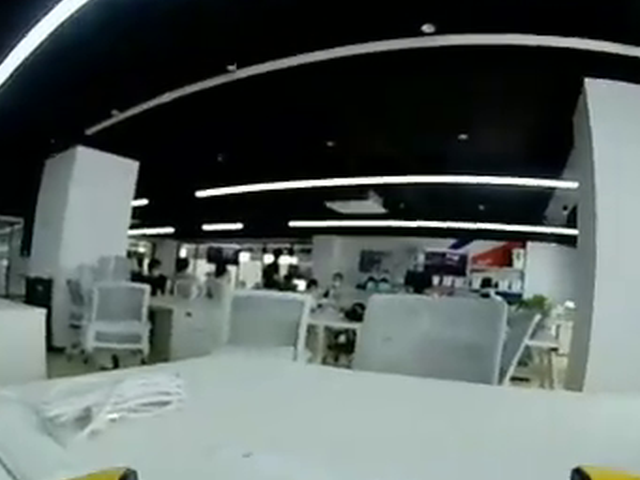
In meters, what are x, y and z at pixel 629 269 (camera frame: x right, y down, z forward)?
(1.934, 0.101, 1.955)

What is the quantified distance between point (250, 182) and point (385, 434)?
4.583 metres

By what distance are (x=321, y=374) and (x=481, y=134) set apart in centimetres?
334.9

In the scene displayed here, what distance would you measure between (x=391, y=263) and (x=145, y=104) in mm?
3215

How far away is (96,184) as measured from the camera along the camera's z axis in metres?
4.286

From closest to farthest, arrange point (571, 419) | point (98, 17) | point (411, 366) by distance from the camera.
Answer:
point (571, 419) → point (411, 366) → point (98, 17)

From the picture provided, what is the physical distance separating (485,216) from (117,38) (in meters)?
4.178

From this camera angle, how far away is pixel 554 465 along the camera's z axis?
36.6 cm

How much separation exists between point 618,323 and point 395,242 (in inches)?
112.15

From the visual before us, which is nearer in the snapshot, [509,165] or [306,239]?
[509,165]

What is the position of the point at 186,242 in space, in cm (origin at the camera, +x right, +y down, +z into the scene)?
(-176.4, -0.2, 509.3)

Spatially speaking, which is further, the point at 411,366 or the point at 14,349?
the point at 14,349

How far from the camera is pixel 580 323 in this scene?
89.00 inches

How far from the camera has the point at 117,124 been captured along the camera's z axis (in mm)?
4056

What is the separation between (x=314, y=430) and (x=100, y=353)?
298.4 centimetres

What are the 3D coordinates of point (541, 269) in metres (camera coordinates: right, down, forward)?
(2.422, 0.252, 3.899)

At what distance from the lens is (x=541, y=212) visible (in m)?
4.092

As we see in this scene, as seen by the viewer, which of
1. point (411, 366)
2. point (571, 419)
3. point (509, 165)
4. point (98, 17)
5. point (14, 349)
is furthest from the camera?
point (509, 165)

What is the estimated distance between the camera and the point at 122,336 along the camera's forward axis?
2765mm

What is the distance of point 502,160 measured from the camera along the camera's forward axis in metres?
3.887

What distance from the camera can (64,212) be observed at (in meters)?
3.921

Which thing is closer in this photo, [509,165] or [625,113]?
[625,113]

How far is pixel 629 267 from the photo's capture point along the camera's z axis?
77.03 inches
